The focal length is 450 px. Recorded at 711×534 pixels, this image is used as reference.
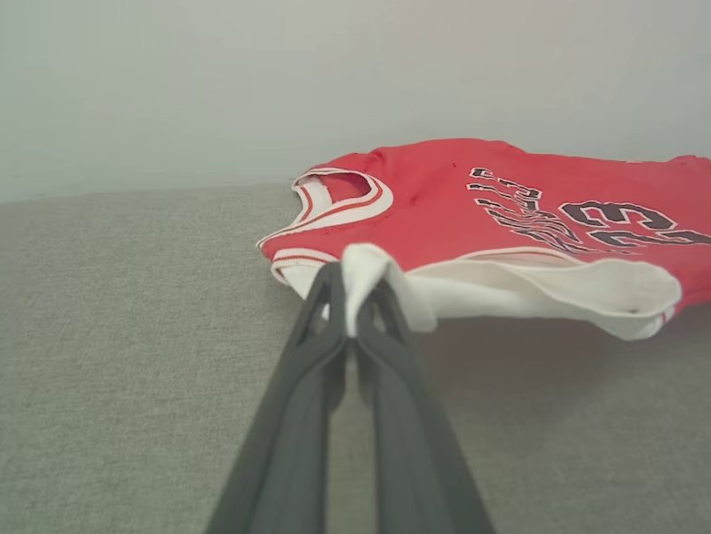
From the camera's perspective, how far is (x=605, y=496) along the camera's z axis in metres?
0.187

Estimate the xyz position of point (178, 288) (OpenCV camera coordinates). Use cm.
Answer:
(-11.2, 1.3, 28.9)

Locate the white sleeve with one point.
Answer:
(543, 288)

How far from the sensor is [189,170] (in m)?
0.584

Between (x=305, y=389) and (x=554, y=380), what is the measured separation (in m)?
0.197

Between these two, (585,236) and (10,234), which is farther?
(10,234)

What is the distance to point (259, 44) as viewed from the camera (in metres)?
0.490

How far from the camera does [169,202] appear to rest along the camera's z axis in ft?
1.271

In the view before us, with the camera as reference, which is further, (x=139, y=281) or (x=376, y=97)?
(x=376, y=97)

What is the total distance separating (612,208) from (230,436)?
0.327 meters

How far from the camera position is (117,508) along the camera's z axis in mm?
187

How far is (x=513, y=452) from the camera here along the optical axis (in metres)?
0.202

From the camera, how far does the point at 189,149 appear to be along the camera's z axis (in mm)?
564

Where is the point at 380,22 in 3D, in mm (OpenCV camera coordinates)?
(30, -277, 486)

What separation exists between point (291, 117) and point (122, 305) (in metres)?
0.349

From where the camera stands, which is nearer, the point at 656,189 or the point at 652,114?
the point at 656,189

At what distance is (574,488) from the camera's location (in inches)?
7.48

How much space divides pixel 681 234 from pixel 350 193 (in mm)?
251

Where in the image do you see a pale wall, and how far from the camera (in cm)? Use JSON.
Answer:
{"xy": [333, 38], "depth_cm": 49.3}
